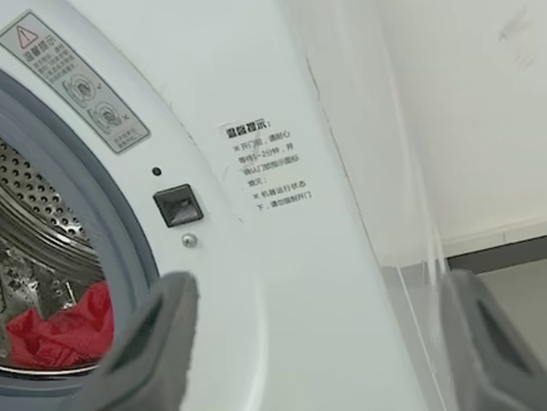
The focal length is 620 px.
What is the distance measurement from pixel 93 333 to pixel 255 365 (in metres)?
0.29

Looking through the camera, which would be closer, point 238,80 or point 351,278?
point 238,80

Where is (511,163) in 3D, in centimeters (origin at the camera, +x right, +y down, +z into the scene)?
(35.0, -6.2, 90.3)

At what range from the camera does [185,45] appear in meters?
0.29

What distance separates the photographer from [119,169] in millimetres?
346

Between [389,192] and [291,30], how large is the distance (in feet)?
0.66

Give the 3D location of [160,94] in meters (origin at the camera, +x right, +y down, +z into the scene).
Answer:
(-0.053, -0.052, 0.299)

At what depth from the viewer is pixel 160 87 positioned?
29.7 cm

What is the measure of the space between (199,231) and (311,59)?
0.12 meters

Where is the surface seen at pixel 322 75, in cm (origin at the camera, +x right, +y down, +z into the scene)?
(2.4, -6.2, 30.4)

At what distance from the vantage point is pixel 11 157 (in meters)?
0.82

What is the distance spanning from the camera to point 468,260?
3.205ft

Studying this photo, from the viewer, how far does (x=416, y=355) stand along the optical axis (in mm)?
366

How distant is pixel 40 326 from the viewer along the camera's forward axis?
2.031 ft

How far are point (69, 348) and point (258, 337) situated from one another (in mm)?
313

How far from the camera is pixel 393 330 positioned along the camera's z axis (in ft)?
1.12

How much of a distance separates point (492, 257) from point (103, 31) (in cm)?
82.2

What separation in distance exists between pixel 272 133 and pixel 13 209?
0.66 m

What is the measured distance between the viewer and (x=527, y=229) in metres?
0.93
